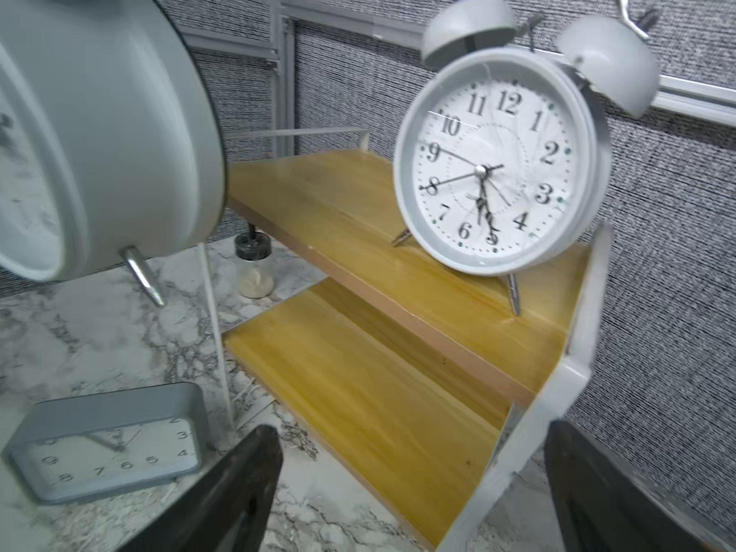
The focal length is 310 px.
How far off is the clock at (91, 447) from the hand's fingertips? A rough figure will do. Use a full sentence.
Right now, the clock at (91, 447) is 41 centimeters from the gripper tips.
